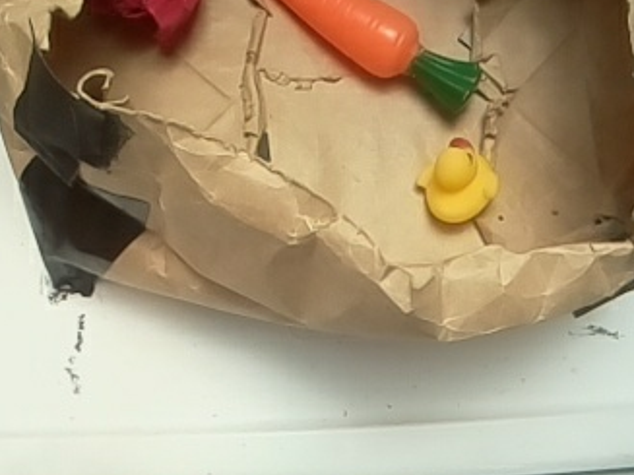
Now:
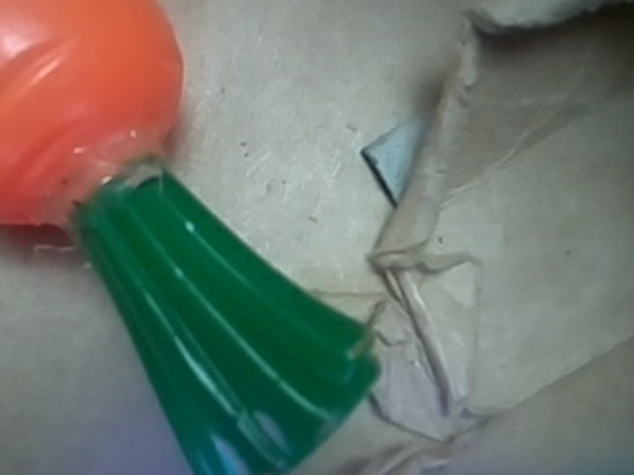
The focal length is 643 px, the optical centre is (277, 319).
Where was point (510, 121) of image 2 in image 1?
[494, 19]
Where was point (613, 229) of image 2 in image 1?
[532, 35]
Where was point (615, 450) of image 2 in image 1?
[554, 91]
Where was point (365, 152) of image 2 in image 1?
[460, 40]
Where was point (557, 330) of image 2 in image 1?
[526, 66]
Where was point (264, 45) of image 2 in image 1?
[426, 24]
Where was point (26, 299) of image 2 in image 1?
[390, 101]
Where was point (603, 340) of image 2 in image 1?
[540, 64]
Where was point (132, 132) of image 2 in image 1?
[414, 45]
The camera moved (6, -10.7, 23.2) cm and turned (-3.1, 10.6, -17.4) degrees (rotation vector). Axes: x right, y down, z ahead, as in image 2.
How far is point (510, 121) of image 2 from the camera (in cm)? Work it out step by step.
Same point in image 1: (494, 19)
Lens distortion: too large to triangulate
Depth ~ 7.9 cm
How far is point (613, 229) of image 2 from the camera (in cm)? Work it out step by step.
Same point in image 1: (532, 35)
Lens distortion: too large to triangulate
Depth ~ 8.2 cm
